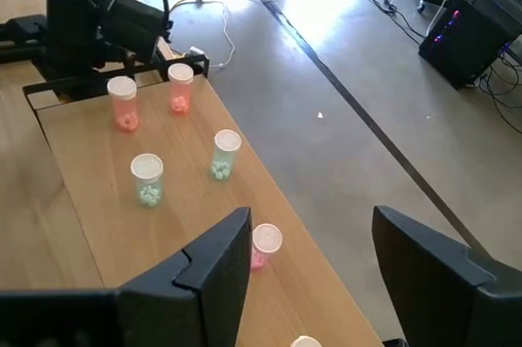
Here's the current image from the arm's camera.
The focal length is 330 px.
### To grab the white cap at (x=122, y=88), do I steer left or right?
left

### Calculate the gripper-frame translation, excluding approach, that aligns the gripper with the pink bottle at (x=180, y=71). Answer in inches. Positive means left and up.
(5.0, 0.8)

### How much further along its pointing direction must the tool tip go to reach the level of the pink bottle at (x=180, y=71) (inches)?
11.1

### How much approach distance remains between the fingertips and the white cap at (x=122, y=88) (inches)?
9.4

